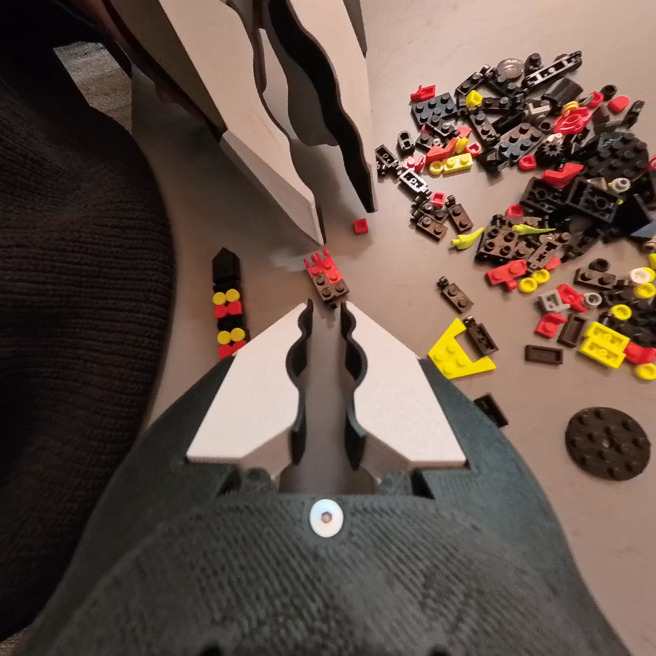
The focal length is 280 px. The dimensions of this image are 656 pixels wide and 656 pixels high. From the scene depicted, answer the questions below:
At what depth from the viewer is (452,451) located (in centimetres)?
6.5

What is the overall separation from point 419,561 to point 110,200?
0.222m

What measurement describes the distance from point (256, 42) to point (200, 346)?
0.547 ft

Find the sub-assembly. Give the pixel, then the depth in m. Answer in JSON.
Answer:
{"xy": [327, 280], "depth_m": 0.160}

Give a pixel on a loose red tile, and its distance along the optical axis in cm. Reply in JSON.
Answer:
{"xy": [360, 226], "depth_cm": 16.8}

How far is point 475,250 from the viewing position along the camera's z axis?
0.157 meters

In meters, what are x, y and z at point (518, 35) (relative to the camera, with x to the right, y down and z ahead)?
(0.123, -0.189, 0.178)

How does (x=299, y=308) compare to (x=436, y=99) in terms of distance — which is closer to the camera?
(x=299, y=308)

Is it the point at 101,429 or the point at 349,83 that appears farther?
the point at 101,429

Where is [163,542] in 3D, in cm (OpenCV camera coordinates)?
(-2.8, 3.6, 4.7)

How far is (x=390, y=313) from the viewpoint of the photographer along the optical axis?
0.157 meters

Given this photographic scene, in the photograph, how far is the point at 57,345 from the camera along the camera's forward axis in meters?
0.145

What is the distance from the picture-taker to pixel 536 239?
0.150 m

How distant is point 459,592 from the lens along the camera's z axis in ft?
0.136

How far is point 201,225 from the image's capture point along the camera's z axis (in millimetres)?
187

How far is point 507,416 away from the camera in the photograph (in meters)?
0.138

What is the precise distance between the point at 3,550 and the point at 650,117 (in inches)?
15.80

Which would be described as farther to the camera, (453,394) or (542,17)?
(542,17)

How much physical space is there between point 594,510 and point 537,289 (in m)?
0.107
